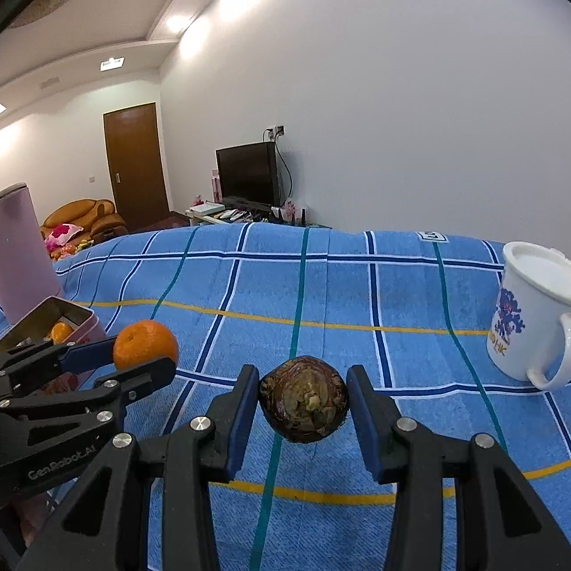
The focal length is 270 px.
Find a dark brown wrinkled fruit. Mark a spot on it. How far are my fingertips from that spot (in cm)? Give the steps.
Where the fingertips would meet: at (303, 377), depth: about 12.9 cm
Dark brown wrinkled fruit: at (303, 399), depth: about 10.4 cm
Forward = object depth - fingertip depth = 10.4 - 12.9 = -2.5 cm
Right of the fingertips: about 0.0 cm
Down from the fingertips: about 0.2 cm
Distance = sqrt(forward^2 + right^2 + down^2) = sqrt((-2.5)^2 + 0.0^2 + 0.2^2) = 2.5 cm
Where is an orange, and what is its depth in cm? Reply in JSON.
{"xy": [142, 341], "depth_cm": 14.3}
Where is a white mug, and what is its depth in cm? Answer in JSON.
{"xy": [533, 316], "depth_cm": 14.4}
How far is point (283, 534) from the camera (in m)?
0.103
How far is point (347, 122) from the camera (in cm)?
116.8
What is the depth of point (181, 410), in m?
0.175
